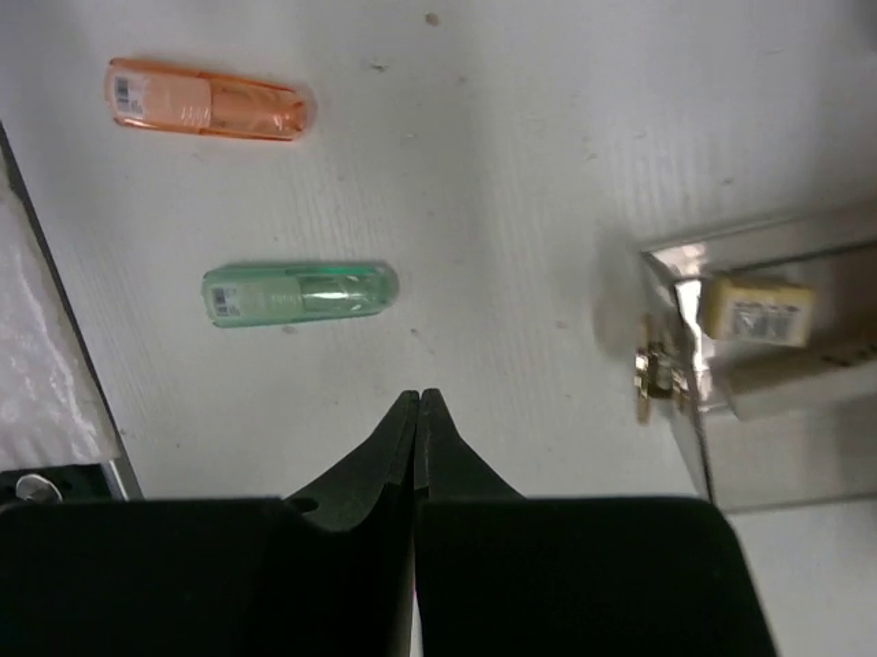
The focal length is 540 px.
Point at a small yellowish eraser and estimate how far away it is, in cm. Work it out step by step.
Location: (742, 308)
Endpoints: (754, 341), (760, 279)
Size in the image = sqrt((760 - 754)^2 + (341 - 279)^2) = 62 px
Actual size ≈ 2.3 cm
Distance from the camera = focal length * actual size / size in the image = 540 * 2.3 / 62 = 20.0 cm
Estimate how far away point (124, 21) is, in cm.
22.2
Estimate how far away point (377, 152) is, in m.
0.220
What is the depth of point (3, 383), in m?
0.292
